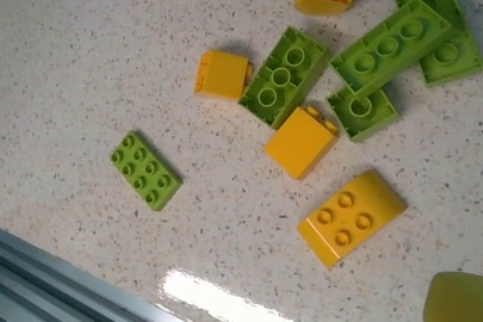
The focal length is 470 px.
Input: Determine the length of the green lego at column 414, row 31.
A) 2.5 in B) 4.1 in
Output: A
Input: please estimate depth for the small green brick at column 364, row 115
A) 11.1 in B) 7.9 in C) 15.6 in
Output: A
